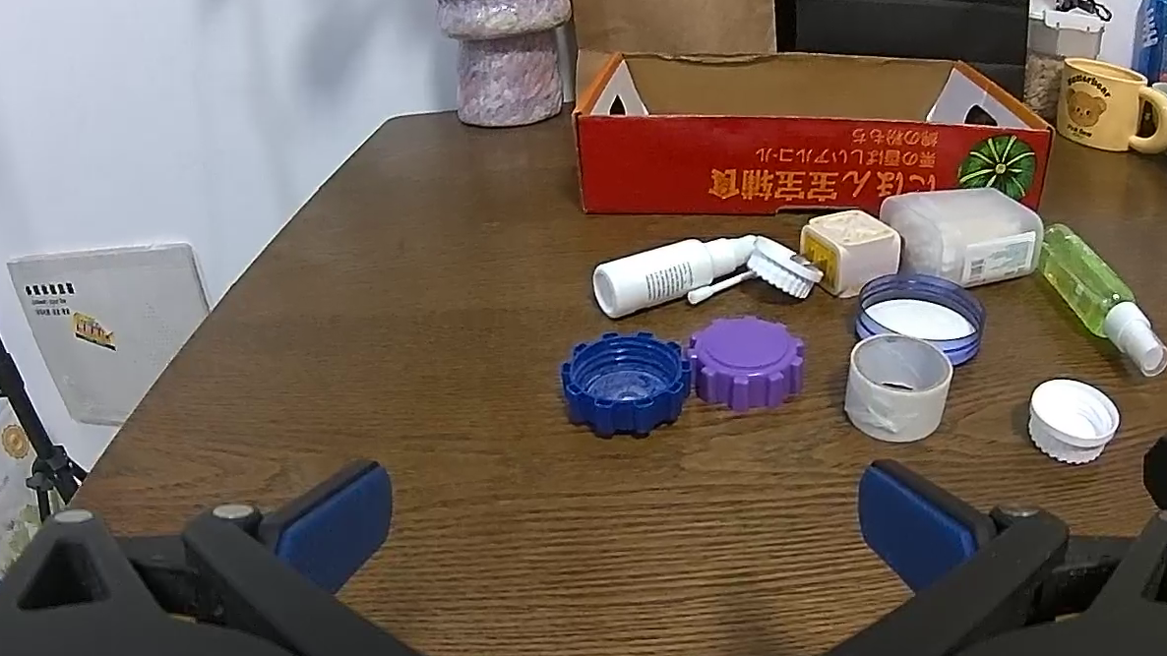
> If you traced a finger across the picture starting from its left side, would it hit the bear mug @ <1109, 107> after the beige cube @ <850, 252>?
yes
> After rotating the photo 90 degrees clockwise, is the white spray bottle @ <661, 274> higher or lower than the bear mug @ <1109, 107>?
higher
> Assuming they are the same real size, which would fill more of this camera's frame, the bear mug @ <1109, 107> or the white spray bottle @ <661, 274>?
the white spray bottle
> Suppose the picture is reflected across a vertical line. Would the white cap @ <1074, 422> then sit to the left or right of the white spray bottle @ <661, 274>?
left
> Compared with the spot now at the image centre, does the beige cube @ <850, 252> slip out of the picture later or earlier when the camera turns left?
earlier
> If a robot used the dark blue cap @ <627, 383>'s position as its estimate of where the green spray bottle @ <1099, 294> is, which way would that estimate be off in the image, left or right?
left
